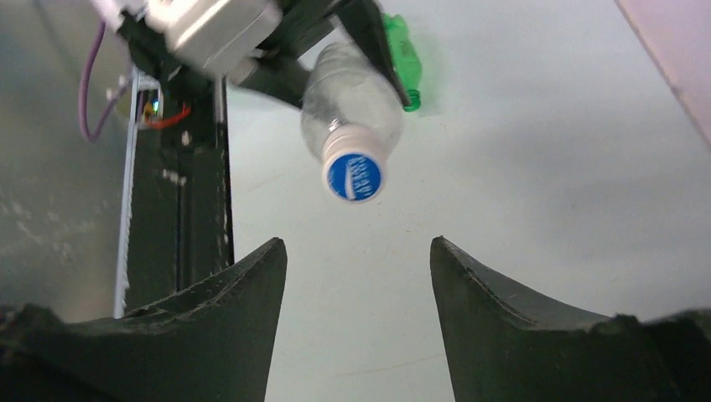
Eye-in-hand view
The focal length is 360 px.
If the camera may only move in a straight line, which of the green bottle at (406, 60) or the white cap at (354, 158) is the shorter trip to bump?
the white cap
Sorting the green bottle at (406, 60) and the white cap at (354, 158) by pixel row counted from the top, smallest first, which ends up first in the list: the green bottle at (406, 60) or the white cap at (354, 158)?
the green bottle
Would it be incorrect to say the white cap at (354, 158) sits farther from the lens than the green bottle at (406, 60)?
yes
